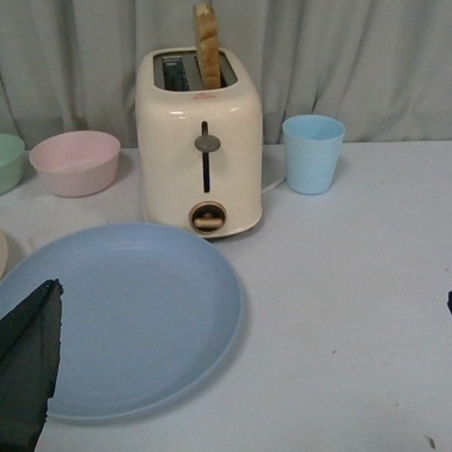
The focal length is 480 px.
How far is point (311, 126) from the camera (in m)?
0.62
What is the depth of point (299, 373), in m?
0.38
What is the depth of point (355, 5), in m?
0.58
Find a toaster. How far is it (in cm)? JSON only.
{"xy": [199, 134], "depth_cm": 45.6}
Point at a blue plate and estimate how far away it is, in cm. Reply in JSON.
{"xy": [151, 298], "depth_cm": 45.1}
